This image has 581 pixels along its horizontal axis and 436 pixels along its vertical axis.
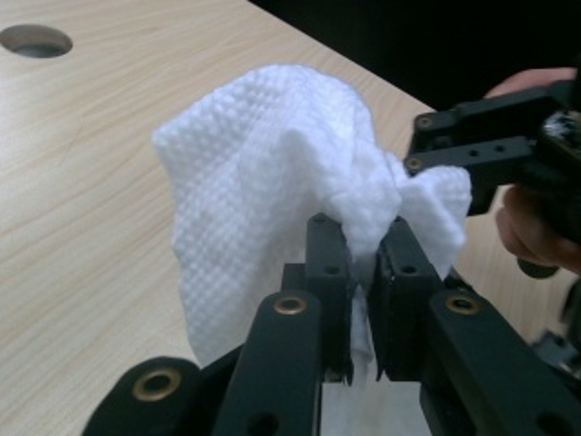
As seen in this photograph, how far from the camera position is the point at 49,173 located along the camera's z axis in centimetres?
25.6

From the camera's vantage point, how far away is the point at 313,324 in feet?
0.20

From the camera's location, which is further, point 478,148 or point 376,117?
point 376,117

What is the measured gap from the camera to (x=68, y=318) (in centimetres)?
20.5

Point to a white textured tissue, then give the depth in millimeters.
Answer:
(276,171), 99 millimeters

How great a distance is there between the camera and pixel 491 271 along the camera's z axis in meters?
0.31

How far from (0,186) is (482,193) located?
0.873ft

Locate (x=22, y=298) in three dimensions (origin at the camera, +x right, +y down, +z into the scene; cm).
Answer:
(-13.4, 4.1, 20.5)

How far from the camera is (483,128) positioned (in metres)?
0.16

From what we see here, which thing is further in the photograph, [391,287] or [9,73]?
[9,73]

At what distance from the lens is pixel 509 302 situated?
0.29 metres

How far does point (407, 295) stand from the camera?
7.2cm

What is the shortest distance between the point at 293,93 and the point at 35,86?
0.28 m

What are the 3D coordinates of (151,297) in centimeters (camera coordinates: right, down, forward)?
(-7.6, 4.4, 22.3)

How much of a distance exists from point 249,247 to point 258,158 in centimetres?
2.4

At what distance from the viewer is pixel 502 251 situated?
32.5 centimetres

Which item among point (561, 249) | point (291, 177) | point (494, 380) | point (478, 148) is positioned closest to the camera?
point (494, 380)

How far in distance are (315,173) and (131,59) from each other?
1.057ft
